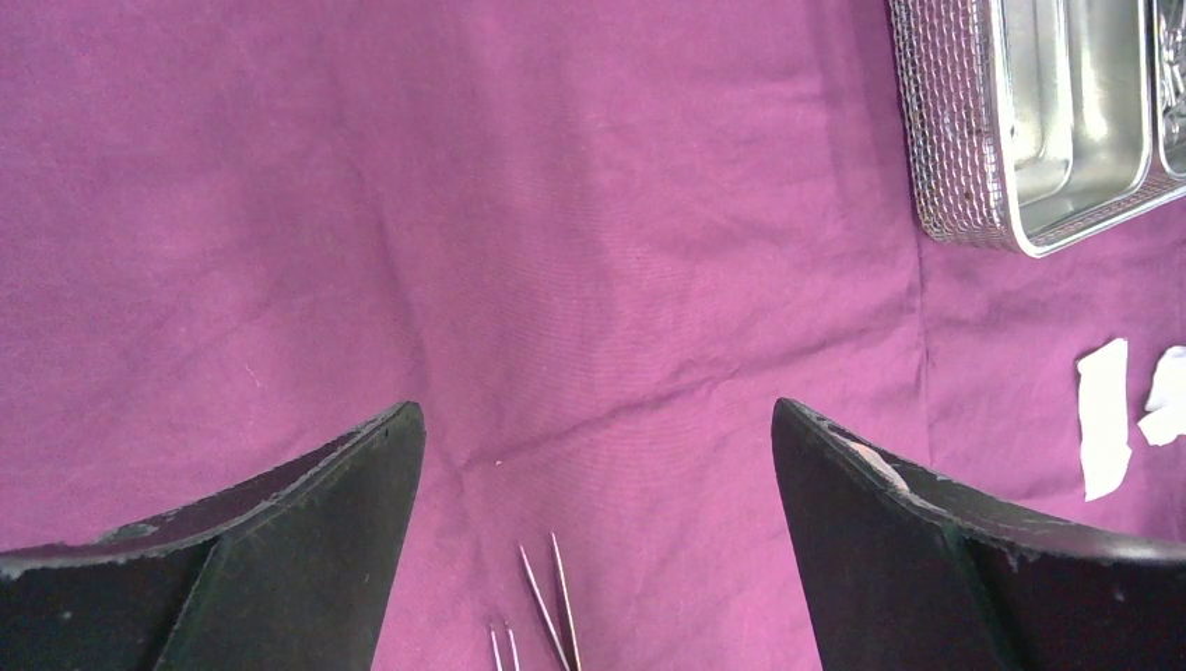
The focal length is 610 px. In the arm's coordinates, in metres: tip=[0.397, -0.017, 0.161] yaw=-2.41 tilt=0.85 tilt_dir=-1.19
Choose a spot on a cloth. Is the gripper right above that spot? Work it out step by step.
Cloth: pixel (529, 213)
Where the gripper would land: (481, 348)
Offset right in the picture ≈ 0.023 m
Offset up in the picture ≈ 0.064 m
Picture right, in the arm's axes = (cos(yaw), sin(yaw)) = (cos(-2.41), sin(-2.41)) = (-0.744, -0.668)
Picture up, in the arm's axes = (-sin(yaw), cos(yaw)) = (0.668, -0.744)
Move = offset right × picture right + offset up × picture up = 0.023 × (-0.744, -0.668) + 0.064 × (0.668, -0.744) = (0.026, -0.063) m
Target = tip + move = (0.397, -0.017) + (0.026, -0.063) = (0.423, -0.080) m
Distance to move = √(0.026² + (-0.063)²) = 0.068 m
Lined up (within 0.02 m)? 0.068 ≥ 0.02, so no
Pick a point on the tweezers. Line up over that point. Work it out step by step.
Tweezers: pixel (561, 635)
Where the gripper would land: (481, 348)
Offset right in the picture ≈ 0.040 m
Offset up in the picture ≈ -0.156 m
Picture right, in the arm's axes = (cos(yaw), sin(yaw)) = (cos(-2.41), sin(-2.41)) = (-0.744, -0.668)
Picture up, in the arm's axes = (-sin(yaw), cos(yaw)) = (0.668, -0.744)
Move = offset right × picture right + offset up × picture up = 0.040 × (-0.744, -0.668) + (-0.156) × (0.668, -0.744) = (-0.134, 0.089) m
Target = tip + move = (0.397, -0.017) + (-0.134, 0.089) = (0.263, 0.072) m
Distance to move = √((-0.134)² + 0.089²) = 0.161 m
Already lined up (within 0.02 m)? 0.161 ≥ 0.02, so no
